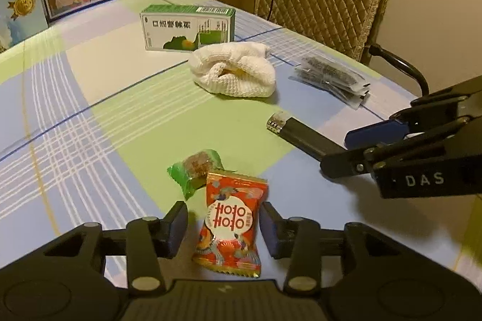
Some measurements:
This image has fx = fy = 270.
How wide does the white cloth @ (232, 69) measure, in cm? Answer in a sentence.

The width across the white cloth @ (232, 69) works out to 5.2 centimeters.

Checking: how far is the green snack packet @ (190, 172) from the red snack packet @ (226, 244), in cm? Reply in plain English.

Straight-line distance, the green snack packet @ (190, 172) to the red snack packet @ (226, 244): 6.2 centimeters.

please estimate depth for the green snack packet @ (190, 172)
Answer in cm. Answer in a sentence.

The z-distance from the camera to the green snack packet @ (190, 172) is 18.6 centimeters.

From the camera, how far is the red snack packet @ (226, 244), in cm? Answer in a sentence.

The red snack packet @ (226, 244) has a depth from the camera of 14.1 centimeters.

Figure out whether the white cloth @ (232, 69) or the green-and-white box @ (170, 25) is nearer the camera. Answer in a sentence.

The nearer to the camera, of the green-and-white box @ (170, 25) and the white cloth @ (232, 69), is the white cloth.

